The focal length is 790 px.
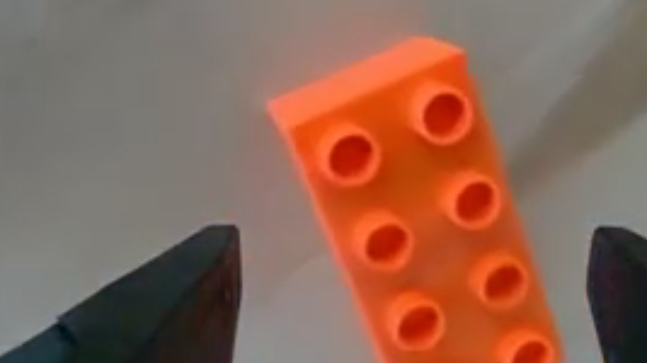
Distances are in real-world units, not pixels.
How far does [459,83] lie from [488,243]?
28 millimetres

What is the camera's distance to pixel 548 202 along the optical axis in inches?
6.46

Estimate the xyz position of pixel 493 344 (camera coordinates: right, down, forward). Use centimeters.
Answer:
(3.0, 2.8, 13.8)

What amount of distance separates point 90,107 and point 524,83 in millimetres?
83

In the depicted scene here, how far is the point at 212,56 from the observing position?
14.0 cm

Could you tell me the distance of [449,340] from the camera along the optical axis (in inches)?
5.35

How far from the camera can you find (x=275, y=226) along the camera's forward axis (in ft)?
0.503

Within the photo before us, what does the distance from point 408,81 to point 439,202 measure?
0.021 meters

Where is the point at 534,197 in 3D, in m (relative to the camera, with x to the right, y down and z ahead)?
(0.044, 0.003, 0.163)

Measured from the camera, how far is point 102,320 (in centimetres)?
7.7

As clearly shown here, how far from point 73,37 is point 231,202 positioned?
41 millimetres

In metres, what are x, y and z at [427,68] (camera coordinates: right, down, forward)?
(0.016, -0.018, 0.122)

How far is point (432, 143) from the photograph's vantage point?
0.409ft

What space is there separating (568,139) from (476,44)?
29mm

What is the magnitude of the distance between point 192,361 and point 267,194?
2.72 inches

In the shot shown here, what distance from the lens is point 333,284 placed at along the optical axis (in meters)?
0.160

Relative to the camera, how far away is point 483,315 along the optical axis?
0.445ft

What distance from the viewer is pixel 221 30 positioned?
0.457 feet
